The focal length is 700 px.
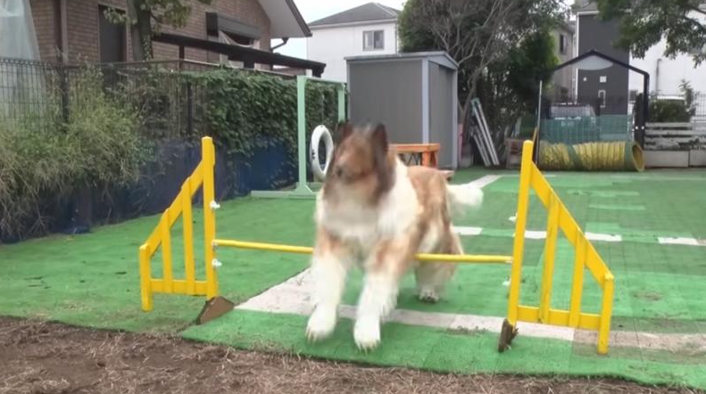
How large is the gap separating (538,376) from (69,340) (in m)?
2.88

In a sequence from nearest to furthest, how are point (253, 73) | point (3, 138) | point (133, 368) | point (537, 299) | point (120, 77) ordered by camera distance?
1. point (133, 368)
2. point (537, 299)
3. point (3, 138)
4. point (120, 77)
5. point (253, 73)

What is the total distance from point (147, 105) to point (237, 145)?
2.08 metres

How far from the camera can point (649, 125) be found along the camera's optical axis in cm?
2046

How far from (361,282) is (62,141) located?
4562 millimetres

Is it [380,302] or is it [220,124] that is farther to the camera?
[220,124]

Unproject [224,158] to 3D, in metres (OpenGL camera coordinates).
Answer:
(-2.06, 0.62, -11.21)

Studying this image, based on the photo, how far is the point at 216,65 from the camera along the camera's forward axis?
37.2 ft

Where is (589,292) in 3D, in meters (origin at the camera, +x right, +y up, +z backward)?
(1.80, -0.73, -5.42)

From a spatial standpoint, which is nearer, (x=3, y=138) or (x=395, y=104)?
(x=3, y=138)

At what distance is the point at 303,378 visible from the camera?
379 cm

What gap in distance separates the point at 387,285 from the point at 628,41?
17.4 meters

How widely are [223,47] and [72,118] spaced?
22.0ft

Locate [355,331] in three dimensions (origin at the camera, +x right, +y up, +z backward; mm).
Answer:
(15, -791, -4116)

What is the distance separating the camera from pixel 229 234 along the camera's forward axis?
822 cm

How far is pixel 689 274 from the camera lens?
6041 millimetres

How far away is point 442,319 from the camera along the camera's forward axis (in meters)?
4.72

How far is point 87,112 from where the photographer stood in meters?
8.57

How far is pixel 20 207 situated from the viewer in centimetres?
743

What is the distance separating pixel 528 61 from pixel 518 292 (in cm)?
1801

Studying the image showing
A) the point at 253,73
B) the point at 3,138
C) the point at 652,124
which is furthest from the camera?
the point at 652,124

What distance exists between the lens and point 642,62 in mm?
37543

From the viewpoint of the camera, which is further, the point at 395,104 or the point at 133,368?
the point at 395,104
